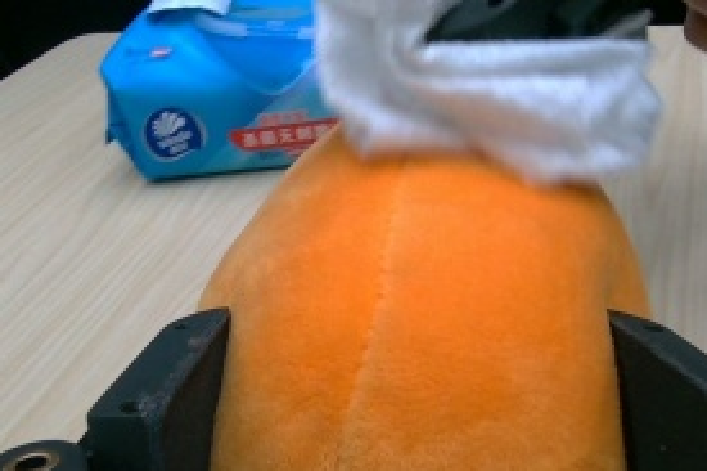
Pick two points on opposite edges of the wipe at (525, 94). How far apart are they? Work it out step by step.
Physical size ≈ 6.0 cm
Edge pixels: (318, 61), (655, 116)
Size in the image = √((655 − 318)² + (116 − 61)²) = 341 px
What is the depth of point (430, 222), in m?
0.08
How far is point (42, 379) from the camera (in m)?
0.23
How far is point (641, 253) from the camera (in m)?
0.23
